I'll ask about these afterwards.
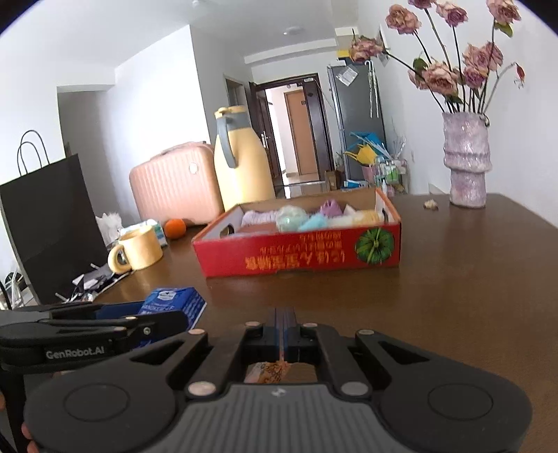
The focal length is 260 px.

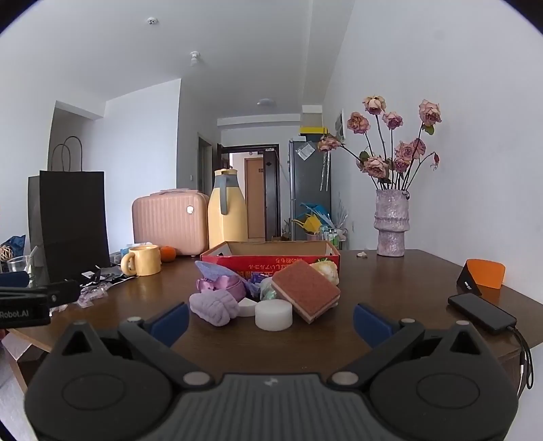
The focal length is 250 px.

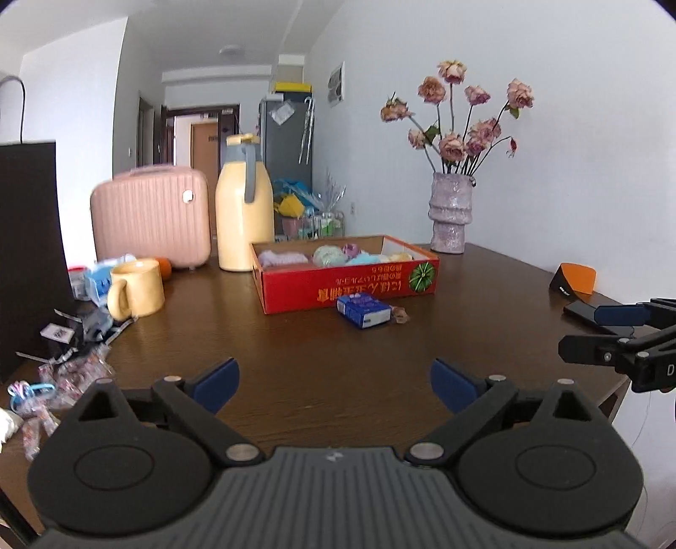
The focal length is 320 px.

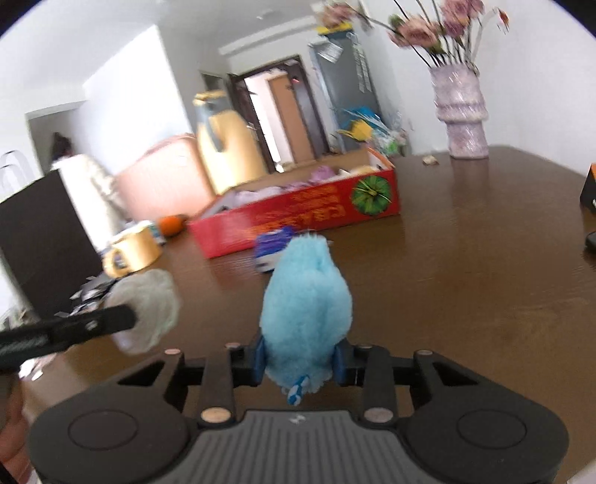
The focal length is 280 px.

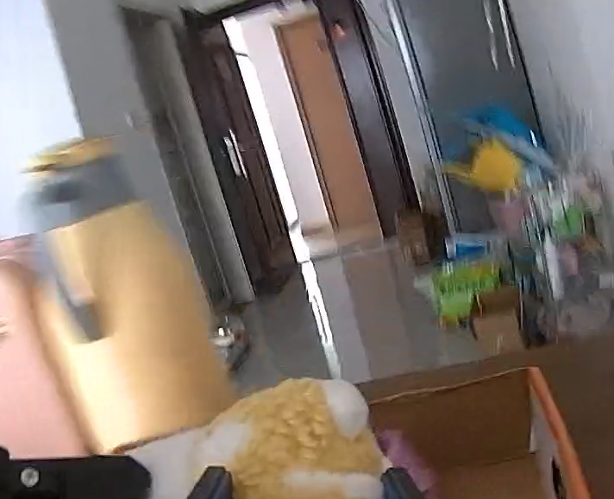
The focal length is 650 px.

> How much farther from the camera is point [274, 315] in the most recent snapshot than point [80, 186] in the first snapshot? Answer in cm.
337.4
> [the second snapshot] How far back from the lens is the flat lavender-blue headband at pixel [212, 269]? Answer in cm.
49.0
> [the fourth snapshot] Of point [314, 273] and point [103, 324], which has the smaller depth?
point [314, 273]
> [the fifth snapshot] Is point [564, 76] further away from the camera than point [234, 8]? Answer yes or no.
No
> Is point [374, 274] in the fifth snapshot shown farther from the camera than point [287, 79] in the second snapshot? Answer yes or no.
Yes
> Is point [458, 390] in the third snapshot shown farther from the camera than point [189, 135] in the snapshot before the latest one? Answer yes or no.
No
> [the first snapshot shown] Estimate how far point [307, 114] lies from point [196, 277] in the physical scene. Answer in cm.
493.5
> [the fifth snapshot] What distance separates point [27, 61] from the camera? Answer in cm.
271.0
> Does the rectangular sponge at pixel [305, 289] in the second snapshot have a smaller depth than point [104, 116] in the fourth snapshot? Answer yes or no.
Yes
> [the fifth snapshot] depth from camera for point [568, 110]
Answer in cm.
218.3
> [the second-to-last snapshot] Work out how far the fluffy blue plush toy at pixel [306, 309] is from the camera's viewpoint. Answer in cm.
11.3
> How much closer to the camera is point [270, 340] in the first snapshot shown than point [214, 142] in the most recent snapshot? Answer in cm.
415.0
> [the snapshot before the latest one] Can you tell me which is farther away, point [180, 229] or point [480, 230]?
point [180, 229]
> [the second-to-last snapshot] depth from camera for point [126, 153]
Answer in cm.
268.6
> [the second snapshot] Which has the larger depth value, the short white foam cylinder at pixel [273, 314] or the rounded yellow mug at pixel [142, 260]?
rounded yellow mug
